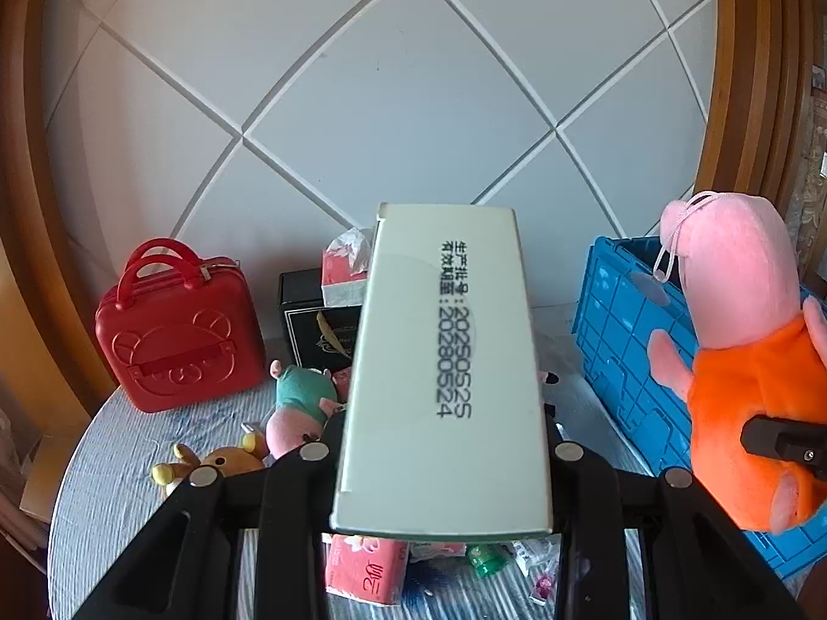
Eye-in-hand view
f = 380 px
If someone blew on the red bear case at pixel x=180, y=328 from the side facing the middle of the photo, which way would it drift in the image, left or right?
left

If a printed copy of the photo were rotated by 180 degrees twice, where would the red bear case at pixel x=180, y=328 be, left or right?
left

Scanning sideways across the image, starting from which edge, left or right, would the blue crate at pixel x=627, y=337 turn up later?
left

